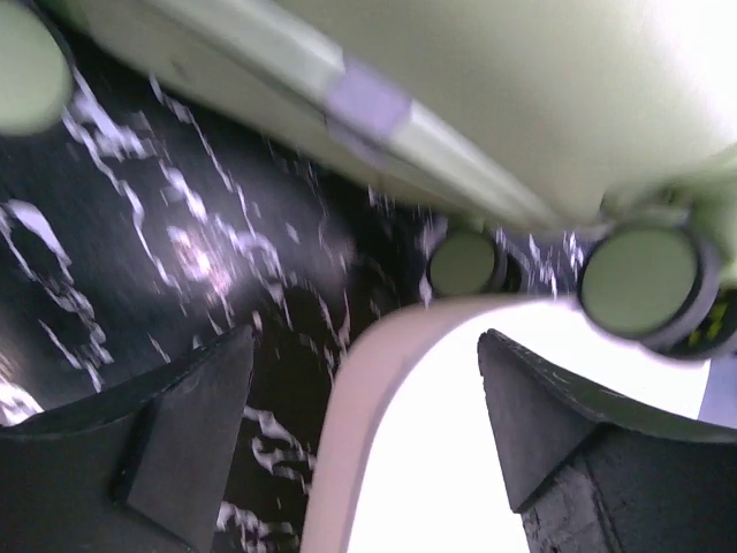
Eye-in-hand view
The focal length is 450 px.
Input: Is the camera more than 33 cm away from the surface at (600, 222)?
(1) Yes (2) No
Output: 2
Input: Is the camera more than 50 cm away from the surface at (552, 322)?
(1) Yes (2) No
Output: 2
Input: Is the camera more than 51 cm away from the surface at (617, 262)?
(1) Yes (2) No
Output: 2
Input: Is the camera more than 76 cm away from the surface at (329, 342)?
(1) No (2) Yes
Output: 1
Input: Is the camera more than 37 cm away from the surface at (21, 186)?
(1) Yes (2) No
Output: 2
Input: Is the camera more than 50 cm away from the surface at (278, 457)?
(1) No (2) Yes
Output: 1
